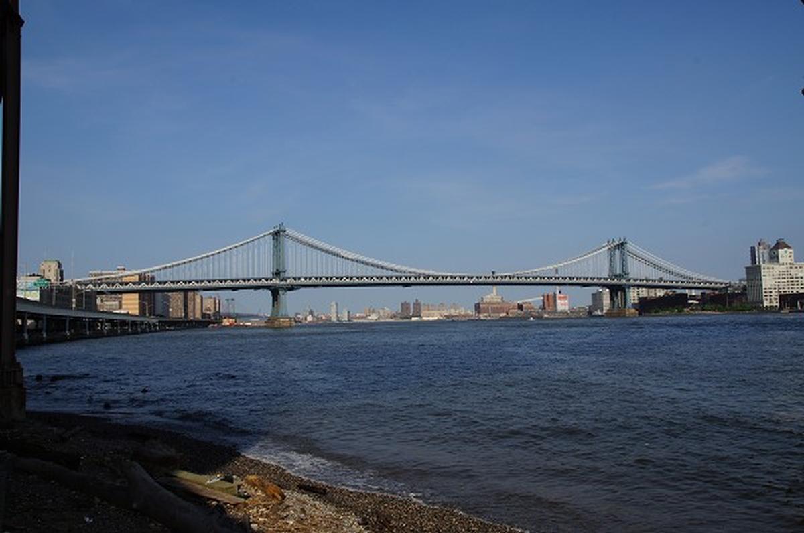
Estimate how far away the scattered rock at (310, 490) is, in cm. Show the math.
Endpoints: (297, 485), (326, 493)
Actual span ≈ 42.5 cm
Span in pixels = √((326 − 297)² + (493 − 485)²) = 30 px
Focal length ≈ 670 px
Distance = focal length × actual span ÷ span in pixels = 670 × 42.5 ÷ 30 = 949.2 cm
